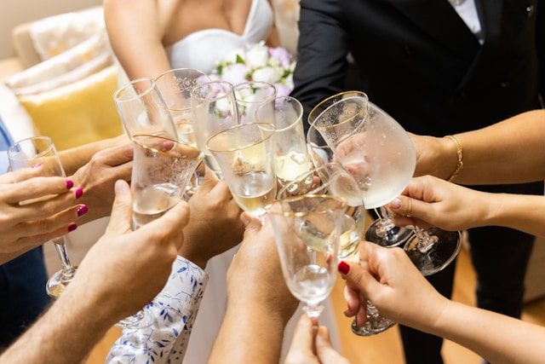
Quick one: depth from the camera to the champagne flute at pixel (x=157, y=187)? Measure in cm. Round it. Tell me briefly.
I'd estimate 88 cm.
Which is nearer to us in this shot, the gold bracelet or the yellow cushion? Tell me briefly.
The gold bracelet is nearer the lens.
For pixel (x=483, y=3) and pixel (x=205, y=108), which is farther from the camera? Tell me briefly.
Pixel (x=483, y=3), I'd say.
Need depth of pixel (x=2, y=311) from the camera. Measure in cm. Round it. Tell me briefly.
127 cm.
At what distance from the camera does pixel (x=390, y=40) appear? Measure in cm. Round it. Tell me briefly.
About 125 cm.
